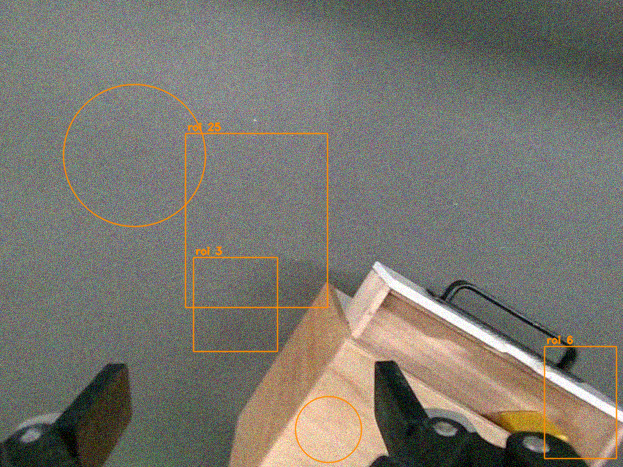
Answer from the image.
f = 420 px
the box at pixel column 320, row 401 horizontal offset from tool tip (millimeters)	right 50
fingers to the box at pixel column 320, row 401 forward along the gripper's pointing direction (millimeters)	245
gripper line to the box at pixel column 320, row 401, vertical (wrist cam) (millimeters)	down 131
